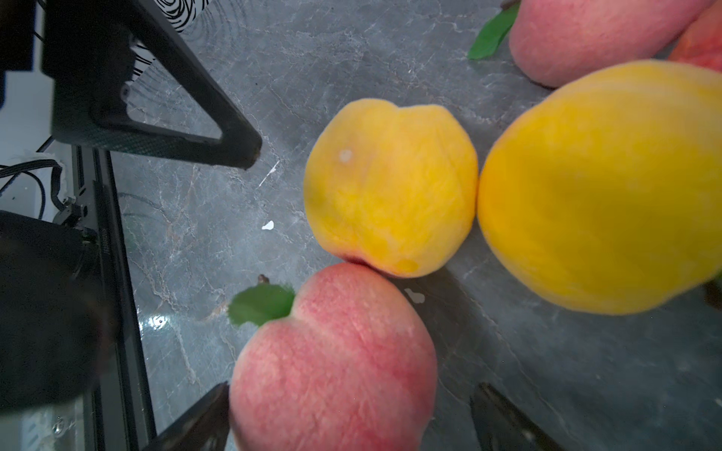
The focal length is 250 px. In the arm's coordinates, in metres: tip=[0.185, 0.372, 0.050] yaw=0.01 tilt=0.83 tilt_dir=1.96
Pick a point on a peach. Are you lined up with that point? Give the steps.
Peach: pixel (334, 379)
Spot straight below the gripper: (355, 367)
Error right in the picture ≈ 0.004 m
Error up in the picture ≈ 0.002 m
Picture right, in the arm's axes = (cos(yaw), sin(yaw)) = (cos(0.01), sin(0.01)) = (1.000, 0.010)
Picture up, in the arm's axes = (-sin(yaw), cos(yaw)) = (-0.010, 1.000)
Move = error right · picture right + error up · picture up = 0.004 · (1.000, 0.010) + 0.002 · (-0.010, 1.000) = (0.004, 0.002) m
Goal = tip + move = (0.185, 0.372) + (0.004, 0.002) = (0.189, 0.374) m
Length of the move = √(0.004² + 0.002²) = 0.004 m
Lined up (within 0.02 m)? 0.004 < 0.02, so yes
